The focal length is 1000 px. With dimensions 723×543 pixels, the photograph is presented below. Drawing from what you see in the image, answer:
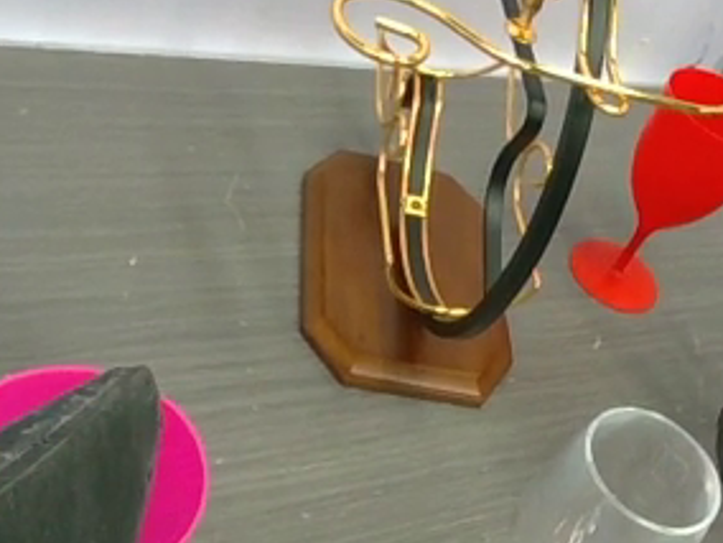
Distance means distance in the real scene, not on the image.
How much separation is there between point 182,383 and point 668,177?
0.339 meters

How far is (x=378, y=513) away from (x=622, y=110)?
255 mm

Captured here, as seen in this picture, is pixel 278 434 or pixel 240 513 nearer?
pixel 240 513

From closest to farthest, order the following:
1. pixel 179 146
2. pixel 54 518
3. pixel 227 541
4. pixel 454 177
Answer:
1. pixel 54 518
2. pixel 227 541
3. pixel 179 146
4. pixel 454 177

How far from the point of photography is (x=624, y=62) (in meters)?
0.991

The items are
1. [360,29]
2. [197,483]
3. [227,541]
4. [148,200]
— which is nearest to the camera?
[197,483]

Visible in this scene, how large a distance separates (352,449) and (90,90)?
1.074 feet

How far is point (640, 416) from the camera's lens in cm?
39.2

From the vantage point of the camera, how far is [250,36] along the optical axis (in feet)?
2.668

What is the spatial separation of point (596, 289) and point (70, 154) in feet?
1.239

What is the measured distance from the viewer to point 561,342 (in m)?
0.678

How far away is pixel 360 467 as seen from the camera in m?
0.555

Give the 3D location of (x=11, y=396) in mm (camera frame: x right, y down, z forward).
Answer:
(-114, 41, 336)

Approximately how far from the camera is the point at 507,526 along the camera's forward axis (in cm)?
55.6

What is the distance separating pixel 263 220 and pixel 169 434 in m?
0.340

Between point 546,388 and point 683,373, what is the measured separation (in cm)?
12.2

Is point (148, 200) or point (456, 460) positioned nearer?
point (456, 460)

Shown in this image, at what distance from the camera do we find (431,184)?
29.33 inches

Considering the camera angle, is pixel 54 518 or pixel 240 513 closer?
pixel 54 518

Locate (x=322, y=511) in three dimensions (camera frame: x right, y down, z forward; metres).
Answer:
(-0.020, 0.126, 0.528)

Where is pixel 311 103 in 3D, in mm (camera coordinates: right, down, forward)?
(-37, -130, 784)

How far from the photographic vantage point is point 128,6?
758 mm

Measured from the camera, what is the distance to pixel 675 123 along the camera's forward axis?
0.627 metres
